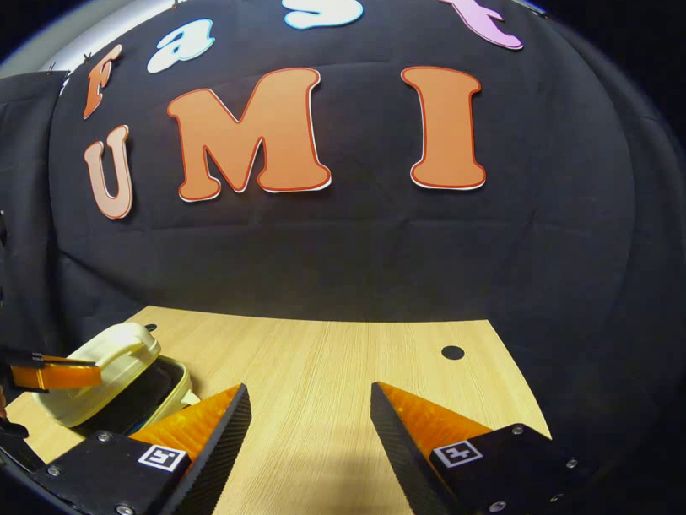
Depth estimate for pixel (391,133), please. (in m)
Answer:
0.452
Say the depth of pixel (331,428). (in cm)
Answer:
36.3
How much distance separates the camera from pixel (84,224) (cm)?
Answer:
59.6
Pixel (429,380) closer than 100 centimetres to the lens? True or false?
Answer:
true
